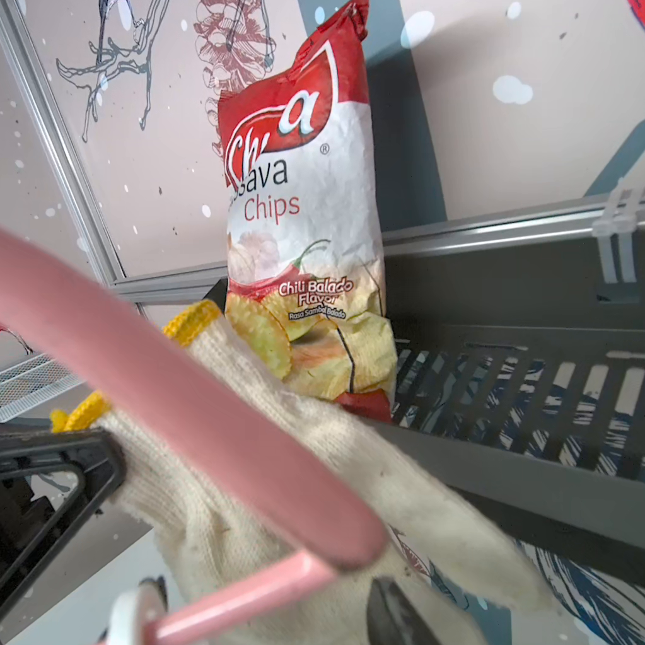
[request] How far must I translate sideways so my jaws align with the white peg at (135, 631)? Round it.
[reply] Left by 2 centimeters.
